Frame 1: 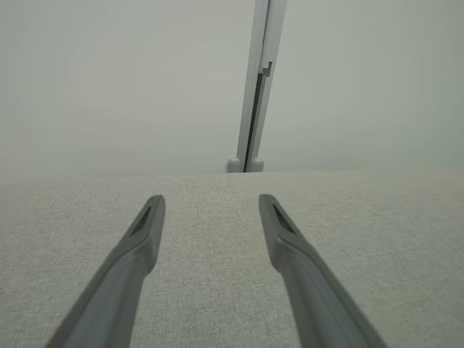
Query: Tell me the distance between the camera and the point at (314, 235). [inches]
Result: The camera is 10.2 inches from the point at (314, 235).
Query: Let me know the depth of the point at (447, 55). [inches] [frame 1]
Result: Its depth is about 27.3 inches.
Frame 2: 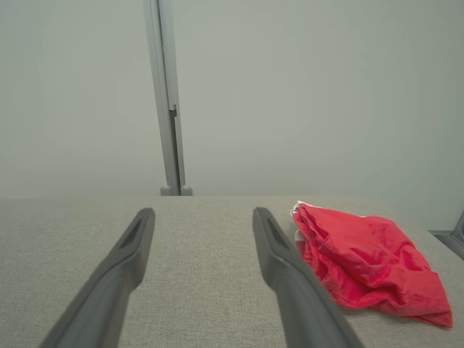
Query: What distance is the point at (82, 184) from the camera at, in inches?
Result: Looks like 32.0 inches.
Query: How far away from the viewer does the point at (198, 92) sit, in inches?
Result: Close to 28.1 inches.
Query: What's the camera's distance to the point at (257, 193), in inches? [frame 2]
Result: It's roughly 33.5 inches from the lens.
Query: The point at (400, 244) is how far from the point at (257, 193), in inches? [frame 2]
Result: Roughly 21.3 inches in a straight line.
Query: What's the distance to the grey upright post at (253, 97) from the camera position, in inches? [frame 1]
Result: Maybe 25.7 inches.
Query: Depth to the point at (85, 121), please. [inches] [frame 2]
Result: The camera is 28.7 inches from the point at (85, 121).
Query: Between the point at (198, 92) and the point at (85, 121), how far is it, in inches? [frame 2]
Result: ~14.4 inches
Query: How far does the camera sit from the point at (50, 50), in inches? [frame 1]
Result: 19.4 inches from the camera.
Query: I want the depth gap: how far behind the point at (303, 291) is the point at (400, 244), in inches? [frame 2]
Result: The point at (400, 244) is 10.2 inches farther back.
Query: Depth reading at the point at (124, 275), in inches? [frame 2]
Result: Its depth is about 2.7 inches.
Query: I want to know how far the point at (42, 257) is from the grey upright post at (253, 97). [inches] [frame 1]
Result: It's about 22.9 inches.
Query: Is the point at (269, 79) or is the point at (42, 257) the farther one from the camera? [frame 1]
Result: It would be the point at (269, 79).
